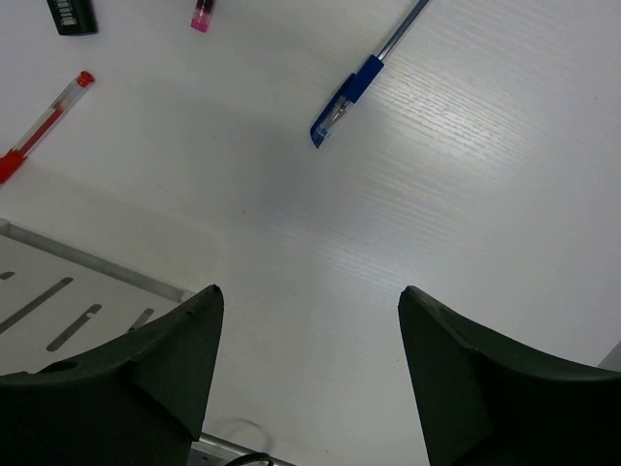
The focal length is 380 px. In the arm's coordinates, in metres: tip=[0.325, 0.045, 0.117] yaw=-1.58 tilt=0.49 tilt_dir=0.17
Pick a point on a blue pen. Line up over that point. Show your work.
Blue pen: at (354, 86)
Where the gripper would land: (329, 198)
Gap right in the picture ≈ 0.015 m
Gap up in the picture ≈ 0.075 m
Picture right, in the arm's axes = (cos(yaw), sin(yaw)) = (cos(-1.58), sin(-1.58)) = (-0.009, -1.000)
Picture up, in the arm's axes = (-sin(yaw), cos(yaw)) = (1.000, -0.009)
Move = gap right · picture right + gap up · picture up = 0.015 · (-0.009, -1.000) + 0.075 · (1.000, -0.009) = (0.075, -0.016) m
New position = tip + move = (0.325, 0.045) + (0.075, -0.016) = (0.400, 0.029) m
Length of the move = √(0.075² + (-0.016)²) = 0.077 m
Lined up already (within 0.02 m)? 0.077 ≥ 0.02, so no
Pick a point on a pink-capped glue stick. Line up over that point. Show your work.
Pink-capped glue stick: at (201, 18)
Where the gripper would land: (329, 198)
Gap right in the picture ≈ -0.078 m
Gap up in the picture ≈ 0.114 m
Picture right, in the arm's axes = (cos(yaw), sin(yaw)) = (cos(-1.58), sin(-1.58)) = (-0.009, -1.000)
Picture up, in the arm's axes = (-sin(yaw), cos(yaw)) = (1.000, -0.009)
Move = gap right · picture right + gap up · picture up = -0.078 · (-0.009, -1.000) + 0.114 · (1.000, -0.009) = (0.115, 0.077) m
New position = tip + move = (0.325, 0.045) + (0.115, 0.077) = (0.440, 0.122) m
Length of the move = √(0.115² + 0.077²) = 0.138 m
Lined up already (within 0.02 m)? 0.138 ≥ 0.02, so no
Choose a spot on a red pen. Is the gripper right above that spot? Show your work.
Red pen: at (74, 91)
Where the gripper would land: (329, 198)
Gap right in the picture ≈ -0.175 m
Gap up in the picture ≈ 0.073 m
Picture right, in the arm's axes = (cos(yaw), sin(yaw)) = (cos(-1.58), sin(-1.58)) = (-0.009, -1.000)
Picture up, in the arm's axes = (-sin(yaw), cos(yaw)) = (1.000, -0.009)
Move = gap right · picture right + gap up · picture up = -0.175 · (-0.009, -1.000) + 0.073 · (1.000, -0.009) = (0.075, 0.174) m
New position = tip + move = (0.325, 0.045) + (0.075, 0.174) = (0.400, 0.219) m
Length of the move = √(0.075² + 0.174²) = 0.189 m
Lined up (within 0.02 m)? 0.189 ≥ 0.02, so no
